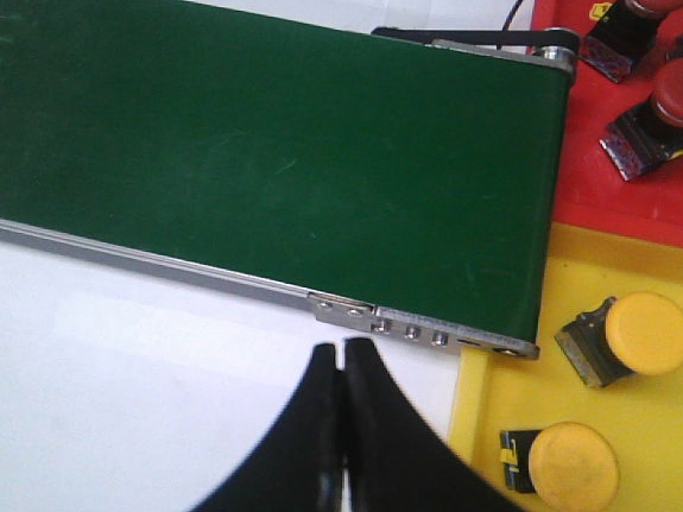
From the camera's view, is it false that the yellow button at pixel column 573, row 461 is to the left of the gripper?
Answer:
yes
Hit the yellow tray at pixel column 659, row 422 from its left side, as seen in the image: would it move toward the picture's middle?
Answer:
no
